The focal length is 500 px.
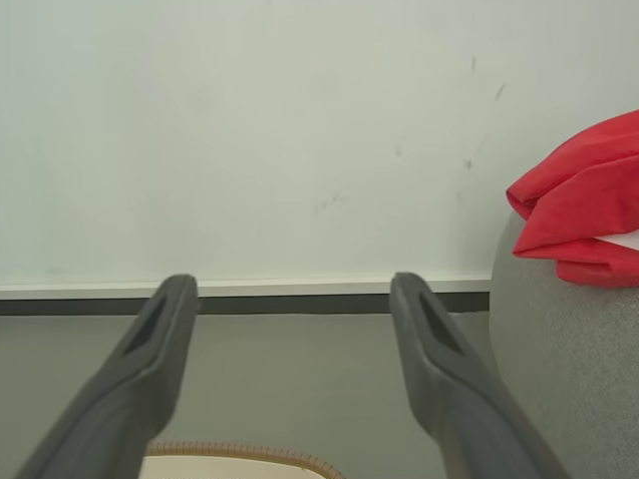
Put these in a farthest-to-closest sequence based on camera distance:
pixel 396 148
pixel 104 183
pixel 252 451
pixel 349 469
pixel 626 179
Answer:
pixel 104 183 → pixel 396 148 → pixel 349 469 → pixel 252 451 → pixel 626 179

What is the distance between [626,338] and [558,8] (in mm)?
398

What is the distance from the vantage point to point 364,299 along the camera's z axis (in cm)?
77.6

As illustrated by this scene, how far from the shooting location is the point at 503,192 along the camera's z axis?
0.664 meters

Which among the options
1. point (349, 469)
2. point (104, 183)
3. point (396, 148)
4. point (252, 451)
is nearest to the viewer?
point (252, 451)

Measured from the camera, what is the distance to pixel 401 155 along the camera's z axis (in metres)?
0.655

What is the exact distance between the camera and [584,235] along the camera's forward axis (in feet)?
1.113

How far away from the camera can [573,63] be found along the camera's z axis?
57.5cm

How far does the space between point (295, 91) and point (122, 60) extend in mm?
225

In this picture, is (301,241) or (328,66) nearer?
(328,66)

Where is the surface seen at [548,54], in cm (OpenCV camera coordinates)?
(25.9, -20.9, 57.4)

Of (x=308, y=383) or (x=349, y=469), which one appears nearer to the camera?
(x=349, y=469)

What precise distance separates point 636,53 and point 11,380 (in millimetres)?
972

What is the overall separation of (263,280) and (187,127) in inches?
10.21

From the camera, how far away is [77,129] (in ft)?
2.275

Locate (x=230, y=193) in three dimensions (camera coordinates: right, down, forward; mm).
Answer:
(-129, -66, 715)

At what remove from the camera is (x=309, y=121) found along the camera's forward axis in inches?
25.50

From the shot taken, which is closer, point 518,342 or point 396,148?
point 518,342

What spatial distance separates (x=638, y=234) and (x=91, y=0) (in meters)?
0.627

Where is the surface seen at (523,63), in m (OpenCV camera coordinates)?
(0.233, -0.202, 0.581)

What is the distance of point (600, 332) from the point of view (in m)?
0.332

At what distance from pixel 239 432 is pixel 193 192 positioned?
0.346 metres

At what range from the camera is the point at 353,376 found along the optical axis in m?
0.696
